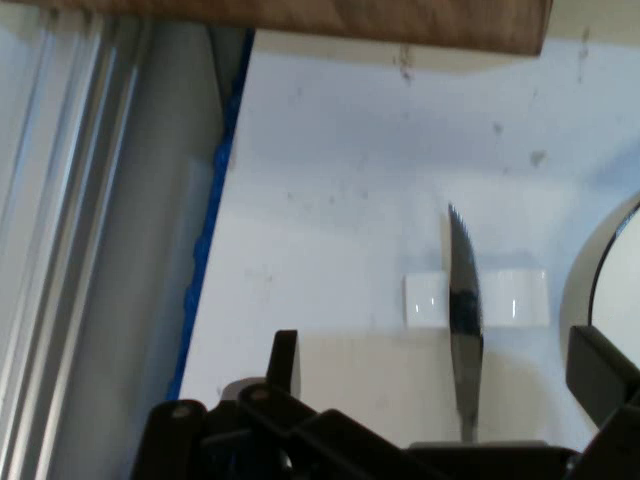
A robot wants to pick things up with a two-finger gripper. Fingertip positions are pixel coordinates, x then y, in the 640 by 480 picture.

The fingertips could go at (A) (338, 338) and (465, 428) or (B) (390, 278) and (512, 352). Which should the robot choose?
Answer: B

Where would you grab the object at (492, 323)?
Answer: [[384, 280], [510, 361]]

